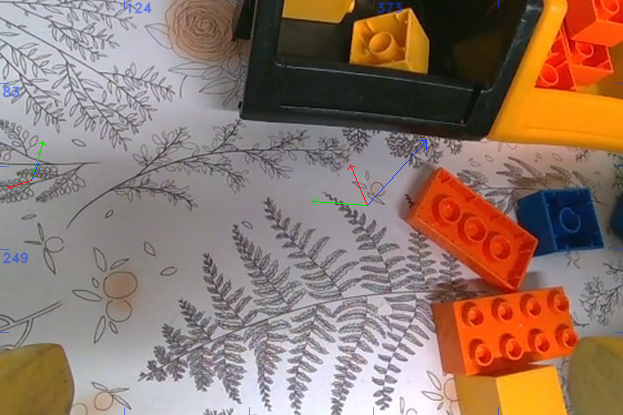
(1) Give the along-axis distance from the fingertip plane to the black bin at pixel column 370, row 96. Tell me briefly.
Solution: 5.7 inches along the approach axis.
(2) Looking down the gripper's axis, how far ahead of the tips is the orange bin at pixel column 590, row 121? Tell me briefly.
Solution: The orange bin at pixel column 590, row 121: 6.8 inches.
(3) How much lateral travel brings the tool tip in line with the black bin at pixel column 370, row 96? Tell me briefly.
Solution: Estimate: 0.9 inches to the right.
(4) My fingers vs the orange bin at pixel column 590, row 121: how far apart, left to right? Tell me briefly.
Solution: About 5.5 inches to the right.
